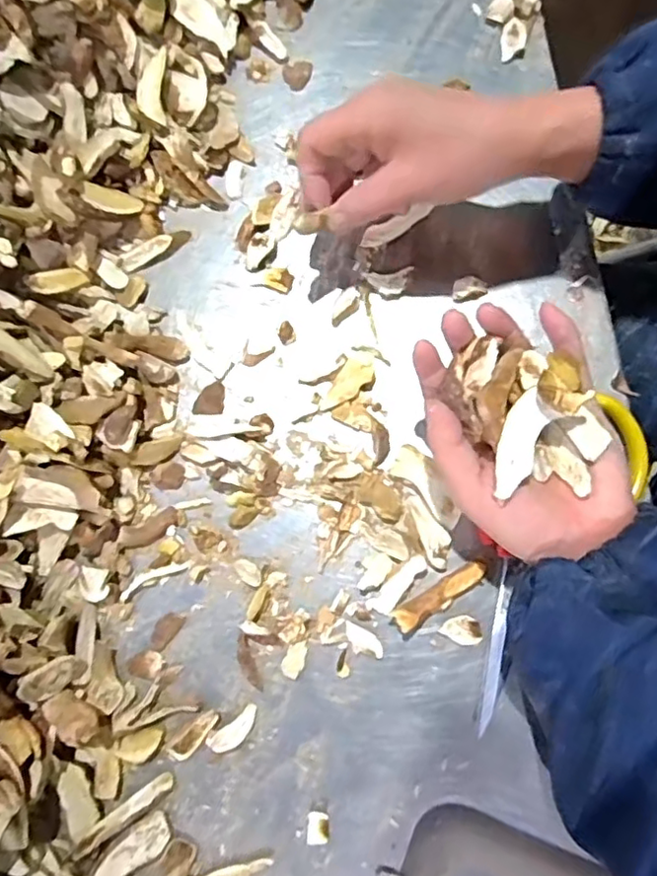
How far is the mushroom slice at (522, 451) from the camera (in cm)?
29.9
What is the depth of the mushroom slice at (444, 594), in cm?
35.3
